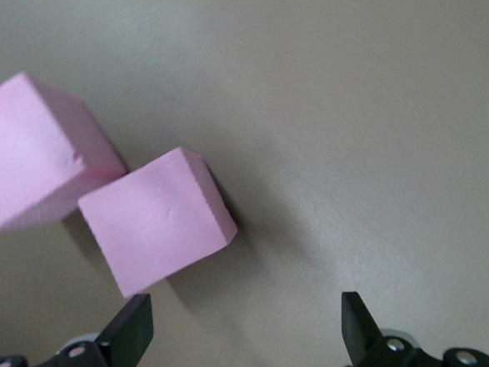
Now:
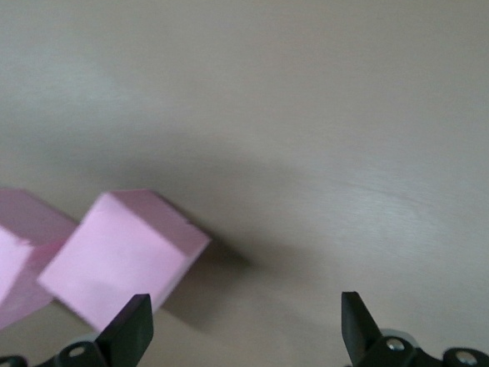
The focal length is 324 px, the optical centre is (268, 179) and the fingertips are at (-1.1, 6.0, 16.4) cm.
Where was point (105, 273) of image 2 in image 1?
[143, 223]
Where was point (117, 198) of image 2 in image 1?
[186, 158]
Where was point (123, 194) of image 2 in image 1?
[189, 156]
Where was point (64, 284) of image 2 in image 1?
[100, 216]
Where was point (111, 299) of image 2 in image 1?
[137, 251]
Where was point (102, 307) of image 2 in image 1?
[126, 254]
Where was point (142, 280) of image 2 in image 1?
[176, 247]
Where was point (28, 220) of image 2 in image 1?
[85, 137]
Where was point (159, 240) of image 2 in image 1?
[210, 217]
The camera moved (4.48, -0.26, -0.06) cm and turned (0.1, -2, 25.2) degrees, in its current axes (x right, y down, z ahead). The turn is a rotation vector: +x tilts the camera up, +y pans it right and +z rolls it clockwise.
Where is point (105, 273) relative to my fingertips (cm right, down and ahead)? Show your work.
In image 1: (143, 223)
Lens distortion: small
Corrected for the turn = (143, 223) rotated by (-0.1, 2, -25.2) degrees = (186, 269)
Disparity in x = 186 - 105 = 81 px
Pixels from centre = 186 - 268 = -82 px
Depth = (focal length · move right - pixels from centre · move ahead) / disparity = (324 · 4.48 - (-82) · (-0.06)) / 81 = (1451.52 - 4.92) / 81 = 1446.6 / 81 = 17.9 cm
Right of the camera = (x - centre x) · depth / focal length = (105 - 268) · 17.9 / 324 = -9.0 cm
Down from the camera = (y - centre y) · depth / focal length = (273 - 179) · 17.9 / 324 = 5.2 cm
Offset = (right, down, depth) - fingertips = (-9.0, 5.2, 17.9) - (-1.1, 6.0, 16.4) = (-7.9, -0.8, 1.5) cm
Between the fingers? no
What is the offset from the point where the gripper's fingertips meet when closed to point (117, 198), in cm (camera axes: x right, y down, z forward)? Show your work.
In image 1: (186, 158)
Lens distortion: small
Corrected for the turn = (186, 158) rotated by (-0.1, 2, -25.2) degrees = (197, 193)
Disparity in x = 197 - 117 = 80 px
Pixels from centre = 197 - 268 = -71 px
Depth = (focal length · move right - pixels from centre · move ahead) / disparity = (324 · 4.48 - (-71) · (-0.06)) / 80 = (1451.52 - 4.26) / 80 = 1447.26 / 80 = 18.1 cm
Right of the camera = (x - centre x) · depth / focal length = (117 - 268) · 18.1 / 324 = -8.4 cm
Down from the camera = (y - centre y) · depth / focal length = (198 - 179) · 18.1 / 324 = 1.1 cm
Offset = (right, down, depth) - fingertips = (-8.4, 1.1, 18.1) - (-1.1, 6.0, 16.4) = (-7.3, -4.9, 1.7) cm
Between the fingers? no
